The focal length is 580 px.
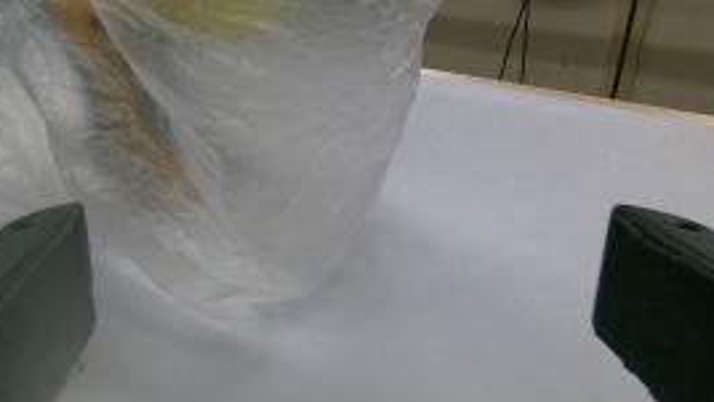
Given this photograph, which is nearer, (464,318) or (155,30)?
(155,30)

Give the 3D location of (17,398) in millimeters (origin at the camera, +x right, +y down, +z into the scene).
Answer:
(-43, 25, 68)

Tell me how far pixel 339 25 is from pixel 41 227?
122mm

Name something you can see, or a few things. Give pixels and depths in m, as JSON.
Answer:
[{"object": "bag", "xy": [163, 73], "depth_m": 0.188}]

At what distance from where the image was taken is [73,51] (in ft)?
0.817

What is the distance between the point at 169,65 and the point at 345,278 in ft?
0.438

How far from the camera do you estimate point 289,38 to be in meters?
0.179

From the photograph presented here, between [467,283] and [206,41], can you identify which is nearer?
[206,41]

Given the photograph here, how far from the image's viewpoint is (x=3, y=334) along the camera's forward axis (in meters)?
0.065

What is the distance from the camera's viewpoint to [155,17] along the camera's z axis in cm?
17.9

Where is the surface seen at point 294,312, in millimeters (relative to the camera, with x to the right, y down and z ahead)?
(-28, 49, 252)

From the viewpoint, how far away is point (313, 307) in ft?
0.840

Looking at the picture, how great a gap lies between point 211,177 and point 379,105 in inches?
2.61

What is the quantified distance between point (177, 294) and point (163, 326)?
0.015 metres

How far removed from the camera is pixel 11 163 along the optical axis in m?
0.303

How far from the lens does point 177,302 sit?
10.10 inches

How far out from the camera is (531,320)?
252mm
